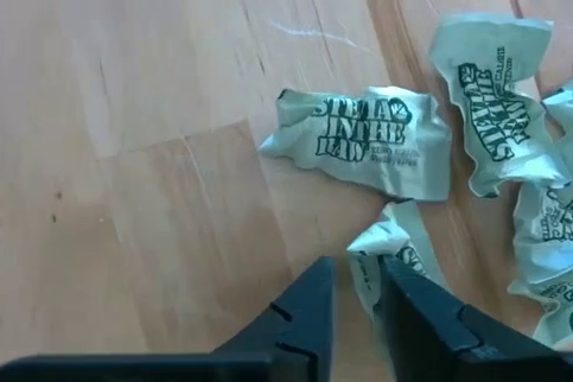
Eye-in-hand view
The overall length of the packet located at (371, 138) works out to 0.050 m.
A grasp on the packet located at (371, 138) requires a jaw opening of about 0.026 m.
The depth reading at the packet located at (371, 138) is 0.104 m.
